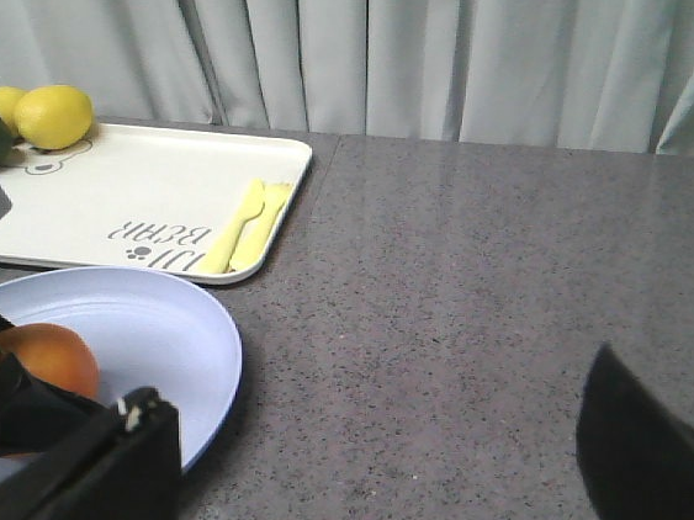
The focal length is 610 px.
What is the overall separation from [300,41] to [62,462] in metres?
0.67

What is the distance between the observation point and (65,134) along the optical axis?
2.183 ft

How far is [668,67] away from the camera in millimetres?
649

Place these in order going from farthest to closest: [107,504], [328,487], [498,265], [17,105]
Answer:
1. [17,105]
2. [498,265]
3. [328,487]
4. [107,504]

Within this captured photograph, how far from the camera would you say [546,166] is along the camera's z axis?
666 mm

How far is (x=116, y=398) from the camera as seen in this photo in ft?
1.28

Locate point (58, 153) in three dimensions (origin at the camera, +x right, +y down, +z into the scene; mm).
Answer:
(-311, -115, 668)

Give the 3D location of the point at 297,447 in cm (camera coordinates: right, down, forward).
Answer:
(-2.9, 11.0, 35.9)

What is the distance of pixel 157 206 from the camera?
1.903ft

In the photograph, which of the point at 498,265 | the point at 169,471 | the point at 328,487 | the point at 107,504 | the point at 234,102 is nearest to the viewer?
the point at 107,504

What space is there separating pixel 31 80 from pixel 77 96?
0.15 m

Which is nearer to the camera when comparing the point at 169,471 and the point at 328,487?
the point at 169,471

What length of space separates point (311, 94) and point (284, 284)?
12.59 inches

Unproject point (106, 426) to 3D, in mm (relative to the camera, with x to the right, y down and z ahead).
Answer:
(-37, 26, 96)

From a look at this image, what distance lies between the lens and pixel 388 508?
12.87 inches

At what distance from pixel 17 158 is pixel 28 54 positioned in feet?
0.57

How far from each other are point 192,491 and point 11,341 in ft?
0.41

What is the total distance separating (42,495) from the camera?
7.9cm

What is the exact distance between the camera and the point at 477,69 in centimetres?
66.7

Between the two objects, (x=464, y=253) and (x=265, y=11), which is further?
(x=265, y=11)

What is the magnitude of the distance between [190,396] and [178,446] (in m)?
0.28

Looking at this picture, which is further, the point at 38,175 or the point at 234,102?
the point at 234,102

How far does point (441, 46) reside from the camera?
2.166 feet
